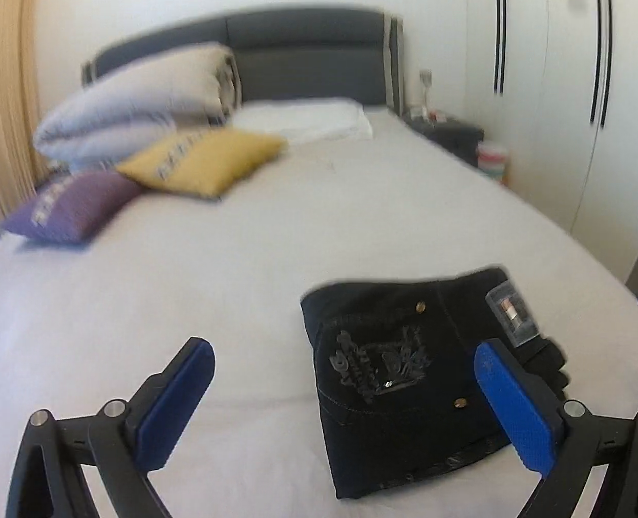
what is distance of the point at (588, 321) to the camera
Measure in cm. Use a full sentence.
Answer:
From the look of it, the point at (588, 321) is 31.6 cm from the camera.
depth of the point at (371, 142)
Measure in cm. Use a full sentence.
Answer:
From the viewpoint of this photo, the point at (371, 142) is 108.2 cm away.
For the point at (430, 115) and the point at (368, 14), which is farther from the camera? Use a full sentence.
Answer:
Seen from the camera, of the point at (430, 115) and the point at (368, 14) the further one is the point at (430, 115).
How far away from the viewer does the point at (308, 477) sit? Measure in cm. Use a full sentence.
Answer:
The camera's distance to the point at (308, 477) comes out to 22.9 cm.
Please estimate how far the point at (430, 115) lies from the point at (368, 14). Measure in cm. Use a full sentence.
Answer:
The straight-line distance between the point at (430, 115) and the point at (368, 14) is 72.0 cm.
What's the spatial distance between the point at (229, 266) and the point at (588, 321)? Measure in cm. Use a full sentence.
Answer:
The vector from the point at (229, 266) to the point at (588, 321) has a length of 55.0 cm.
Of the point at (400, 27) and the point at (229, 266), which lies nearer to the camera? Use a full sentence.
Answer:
Looking at the point at (400, 27) and the point at (229, 266), what sits nearer the lens is the point at (229, 266).
